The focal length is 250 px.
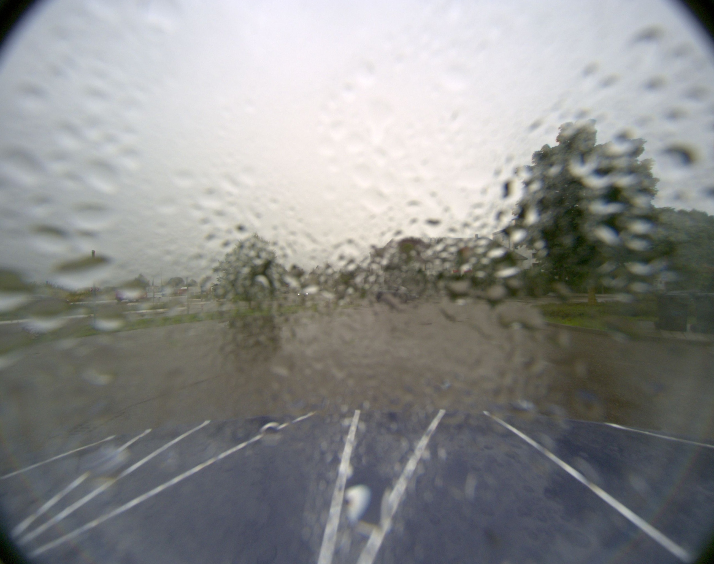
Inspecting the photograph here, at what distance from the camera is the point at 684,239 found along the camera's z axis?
15746 mm

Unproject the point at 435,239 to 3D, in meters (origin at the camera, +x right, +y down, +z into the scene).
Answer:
(18.41, -10.72, 59.73)

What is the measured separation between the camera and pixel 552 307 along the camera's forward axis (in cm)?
1024

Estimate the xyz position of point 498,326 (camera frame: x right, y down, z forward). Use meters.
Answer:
(4.90, 1.46, 8.77)

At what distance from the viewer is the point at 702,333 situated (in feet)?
18.8

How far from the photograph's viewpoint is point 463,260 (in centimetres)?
5518

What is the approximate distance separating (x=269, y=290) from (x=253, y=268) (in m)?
2.64

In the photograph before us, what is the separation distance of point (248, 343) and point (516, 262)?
204 feet

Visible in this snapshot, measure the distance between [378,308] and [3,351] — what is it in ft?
47.9

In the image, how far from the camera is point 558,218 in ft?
30.4

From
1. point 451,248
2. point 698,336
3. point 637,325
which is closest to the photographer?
point 698,336

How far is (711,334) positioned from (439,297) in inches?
1044

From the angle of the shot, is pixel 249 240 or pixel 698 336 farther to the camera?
pixel 249 240

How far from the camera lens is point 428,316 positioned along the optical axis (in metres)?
12.0

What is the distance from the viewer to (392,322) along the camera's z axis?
34.3ft

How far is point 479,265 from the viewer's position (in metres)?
33.6

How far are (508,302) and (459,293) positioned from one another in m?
5.65

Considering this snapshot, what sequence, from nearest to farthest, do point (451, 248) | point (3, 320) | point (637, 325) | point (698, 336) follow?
point (698, 336), point (637, 325), point (3, 320), point (451, 248)

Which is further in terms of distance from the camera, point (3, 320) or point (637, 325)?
point (3, 320)

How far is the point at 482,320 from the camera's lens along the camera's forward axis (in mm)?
10123

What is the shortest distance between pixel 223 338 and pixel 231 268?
394 inches

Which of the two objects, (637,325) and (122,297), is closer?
(637,325)

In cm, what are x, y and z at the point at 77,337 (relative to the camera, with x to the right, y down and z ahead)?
(-934, 175, 833)
